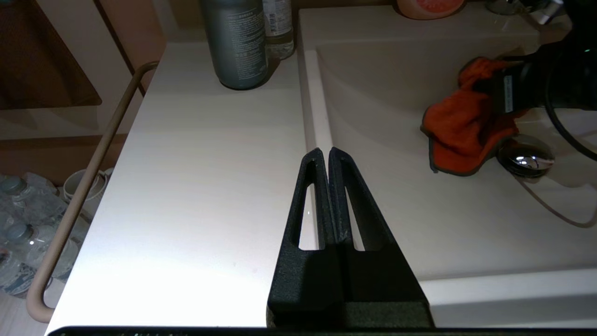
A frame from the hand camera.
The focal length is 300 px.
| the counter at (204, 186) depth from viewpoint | 38.9 cm |
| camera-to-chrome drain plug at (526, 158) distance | 44.3 cm |
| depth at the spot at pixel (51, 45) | 60.8 cm |
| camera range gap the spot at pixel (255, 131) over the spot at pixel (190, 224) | 8.9 cm |
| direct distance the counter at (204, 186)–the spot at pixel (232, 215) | 6.0 cm |
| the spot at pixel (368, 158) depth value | 44.9 cm |
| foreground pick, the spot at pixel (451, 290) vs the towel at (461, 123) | the spot at pixel (451, 290) |
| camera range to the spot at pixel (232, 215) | 36.2 cm |
